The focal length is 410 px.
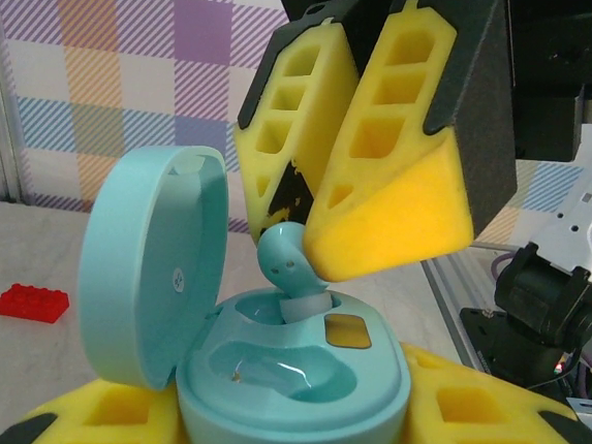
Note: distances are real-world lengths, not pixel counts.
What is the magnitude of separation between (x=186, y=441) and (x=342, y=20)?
0.339 ft

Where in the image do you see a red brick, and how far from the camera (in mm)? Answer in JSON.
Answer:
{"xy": [31, 303], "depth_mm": 438}

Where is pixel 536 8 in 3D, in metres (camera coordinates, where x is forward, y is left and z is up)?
(0.106, -0.063, 0.056)

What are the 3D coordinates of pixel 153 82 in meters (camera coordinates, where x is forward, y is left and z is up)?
(0.647, 0.230, 0.226)

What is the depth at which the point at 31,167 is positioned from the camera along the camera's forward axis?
0.72 metres

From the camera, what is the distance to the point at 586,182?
374 mm

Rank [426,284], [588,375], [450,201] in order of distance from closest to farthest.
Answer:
[450,201], [588,375], [426,284]

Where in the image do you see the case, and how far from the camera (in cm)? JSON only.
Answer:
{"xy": [298, 380], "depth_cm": 7.0}

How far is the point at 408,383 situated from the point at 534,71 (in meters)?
0.10

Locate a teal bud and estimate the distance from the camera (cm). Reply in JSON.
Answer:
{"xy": [282, 258], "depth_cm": 8.7}

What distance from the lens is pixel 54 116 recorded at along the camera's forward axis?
2.218 ft

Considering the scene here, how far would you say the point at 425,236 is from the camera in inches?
3.45

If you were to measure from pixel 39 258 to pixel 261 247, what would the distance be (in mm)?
568

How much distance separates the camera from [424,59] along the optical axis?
0.09 m

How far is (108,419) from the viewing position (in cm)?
6.2

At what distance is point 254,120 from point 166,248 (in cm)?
5.5

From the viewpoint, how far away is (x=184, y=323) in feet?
0.24

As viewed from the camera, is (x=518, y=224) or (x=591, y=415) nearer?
(x=591, y=415)

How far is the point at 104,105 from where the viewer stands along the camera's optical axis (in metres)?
0.67

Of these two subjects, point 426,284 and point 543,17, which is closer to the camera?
point 543,17
